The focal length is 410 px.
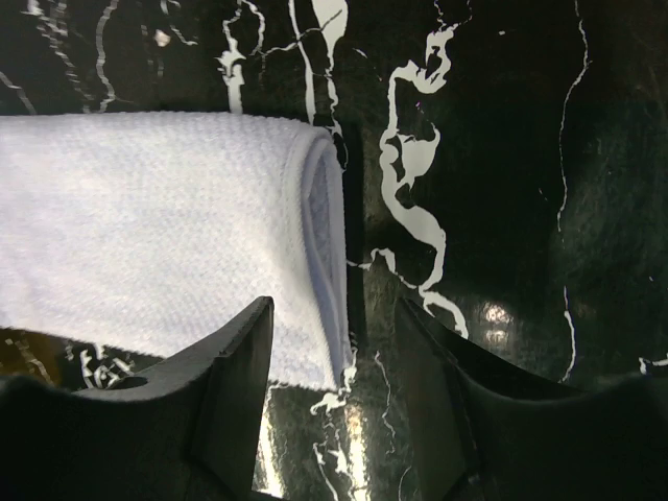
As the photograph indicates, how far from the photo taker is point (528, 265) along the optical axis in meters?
0.156

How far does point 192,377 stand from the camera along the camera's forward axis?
0.078 metres

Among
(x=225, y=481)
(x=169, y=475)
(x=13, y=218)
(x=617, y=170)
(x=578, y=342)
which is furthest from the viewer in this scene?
(x=13, y=218)

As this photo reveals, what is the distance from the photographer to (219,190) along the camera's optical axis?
16.7 cm

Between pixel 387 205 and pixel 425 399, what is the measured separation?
0.087 meters

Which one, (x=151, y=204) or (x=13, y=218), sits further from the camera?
(x=13, y=218)

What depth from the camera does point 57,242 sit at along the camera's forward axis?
0.219 metres

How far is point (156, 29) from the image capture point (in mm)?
179

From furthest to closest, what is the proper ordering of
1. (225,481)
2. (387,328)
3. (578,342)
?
(387,328) > (578,342) > (225,481)

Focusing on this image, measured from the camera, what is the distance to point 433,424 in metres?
0.092

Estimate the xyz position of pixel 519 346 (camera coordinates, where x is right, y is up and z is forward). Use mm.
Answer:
(74, -37, 167)

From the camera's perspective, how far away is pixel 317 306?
6.57 inches

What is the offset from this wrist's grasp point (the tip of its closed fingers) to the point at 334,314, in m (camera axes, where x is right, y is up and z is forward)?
(0.000, -0.006, 0.025)

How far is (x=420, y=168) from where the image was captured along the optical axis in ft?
0.520

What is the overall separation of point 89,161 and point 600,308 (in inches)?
8.85

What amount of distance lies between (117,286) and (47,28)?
131 millimetres

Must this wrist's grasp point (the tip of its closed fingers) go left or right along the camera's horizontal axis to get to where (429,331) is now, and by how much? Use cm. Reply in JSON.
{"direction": "right", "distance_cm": 2.6}

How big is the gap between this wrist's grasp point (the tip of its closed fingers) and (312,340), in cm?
3.2

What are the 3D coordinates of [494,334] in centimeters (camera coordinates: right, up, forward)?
(6.5, -3.3, 16.9)

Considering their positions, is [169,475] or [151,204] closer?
[169,475]

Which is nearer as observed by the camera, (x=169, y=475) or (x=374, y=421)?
(x=169, y=475)

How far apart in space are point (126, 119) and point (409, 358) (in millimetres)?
155

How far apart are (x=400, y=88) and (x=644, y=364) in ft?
0.456

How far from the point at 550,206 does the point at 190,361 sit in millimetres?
130

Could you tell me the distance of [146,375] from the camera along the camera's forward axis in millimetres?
81

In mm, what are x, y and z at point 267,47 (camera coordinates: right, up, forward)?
(-28, 84, 164)

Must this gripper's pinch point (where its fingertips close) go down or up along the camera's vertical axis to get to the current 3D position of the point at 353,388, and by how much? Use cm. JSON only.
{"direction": "down", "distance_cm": 4.7}
